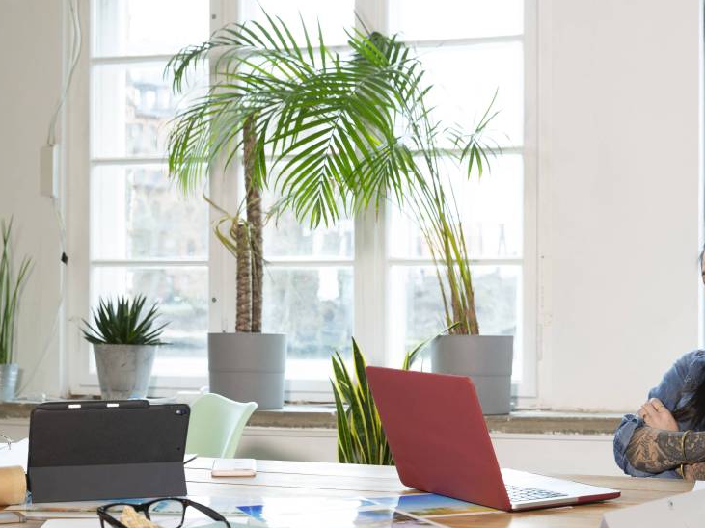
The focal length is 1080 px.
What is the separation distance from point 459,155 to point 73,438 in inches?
96.8

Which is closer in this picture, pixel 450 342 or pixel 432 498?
pixel 432 498

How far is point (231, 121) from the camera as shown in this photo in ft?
13.3

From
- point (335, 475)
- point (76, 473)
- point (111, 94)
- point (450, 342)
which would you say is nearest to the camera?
point (76, 473)

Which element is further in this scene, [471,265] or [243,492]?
[471,265]

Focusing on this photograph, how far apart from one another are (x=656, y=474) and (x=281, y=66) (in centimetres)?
251

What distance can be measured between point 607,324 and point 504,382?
18.4 inches

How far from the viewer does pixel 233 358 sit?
4036mm

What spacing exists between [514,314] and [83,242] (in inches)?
72.1

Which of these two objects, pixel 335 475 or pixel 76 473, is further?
pixel 335 475

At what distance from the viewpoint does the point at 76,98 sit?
4618 mm

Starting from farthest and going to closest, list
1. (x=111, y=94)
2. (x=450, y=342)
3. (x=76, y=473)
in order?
(x=111, y=94)
(x=450, y=342)
(x=76, y=473)

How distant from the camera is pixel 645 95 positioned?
396cm

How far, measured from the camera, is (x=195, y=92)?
4510 millimetres

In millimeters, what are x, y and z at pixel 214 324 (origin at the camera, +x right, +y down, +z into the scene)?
(-560, 245, 4410)

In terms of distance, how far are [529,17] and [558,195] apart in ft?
2.25

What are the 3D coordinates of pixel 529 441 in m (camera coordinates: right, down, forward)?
(0.63, 0.63, 3.81)

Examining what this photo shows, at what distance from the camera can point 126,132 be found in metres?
4.62

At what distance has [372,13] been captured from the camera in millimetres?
4283

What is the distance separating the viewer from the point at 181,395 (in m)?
3.56

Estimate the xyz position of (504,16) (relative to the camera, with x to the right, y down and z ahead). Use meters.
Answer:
(0.59, -0.96, 4.21)

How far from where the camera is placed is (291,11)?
4.42 meters

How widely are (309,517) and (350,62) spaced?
2.36 m
